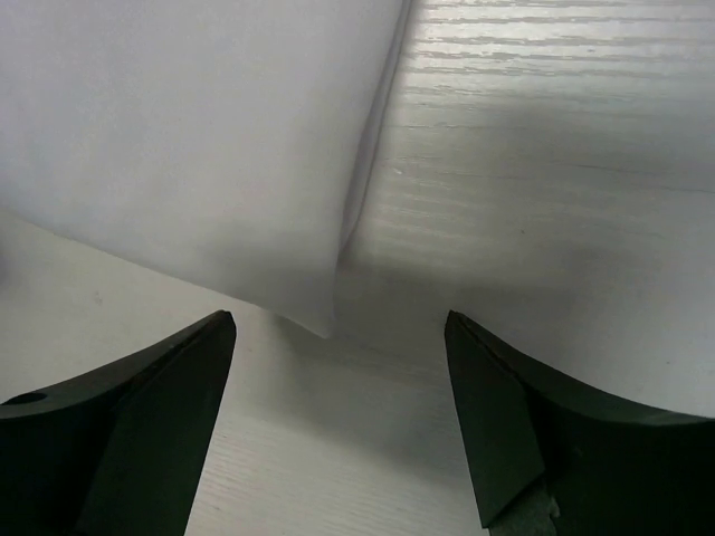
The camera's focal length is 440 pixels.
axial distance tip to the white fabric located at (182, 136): 2 inches
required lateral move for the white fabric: left
